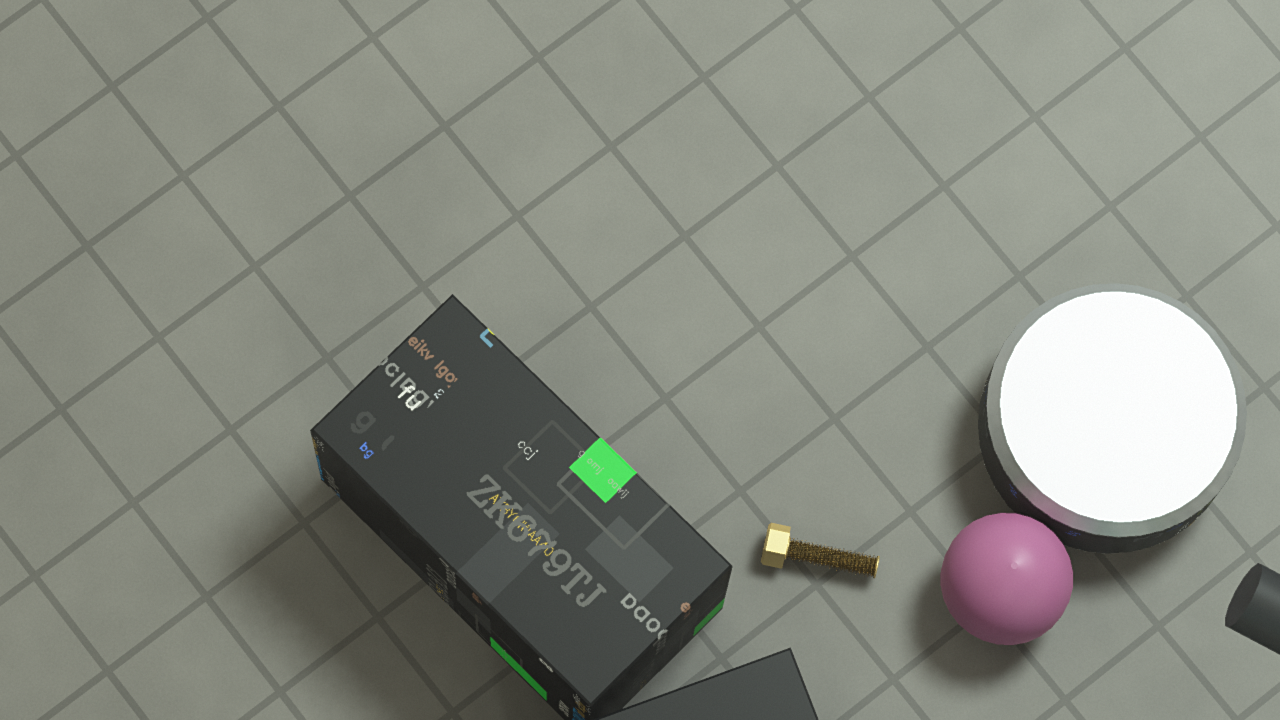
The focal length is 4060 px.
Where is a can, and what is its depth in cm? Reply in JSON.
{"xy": [1112, 417], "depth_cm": 131.6}
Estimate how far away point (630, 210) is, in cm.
136.6
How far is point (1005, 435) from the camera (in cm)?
131.3
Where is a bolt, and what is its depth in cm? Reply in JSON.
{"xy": [788, 547], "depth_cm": 132.8}
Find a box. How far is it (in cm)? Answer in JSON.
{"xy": [520, 516], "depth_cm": 126.5}
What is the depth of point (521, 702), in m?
1.323
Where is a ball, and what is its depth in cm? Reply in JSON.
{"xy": [1006, 579], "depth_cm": 129.4}
